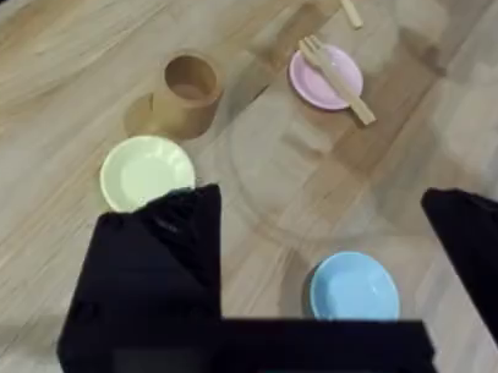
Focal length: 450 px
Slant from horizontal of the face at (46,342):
0 degrees
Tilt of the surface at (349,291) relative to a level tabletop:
2 degrees
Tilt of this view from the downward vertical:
25 degrees
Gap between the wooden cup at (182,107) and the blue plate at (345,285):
15 cm
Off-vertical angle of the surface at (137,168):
87 degrees
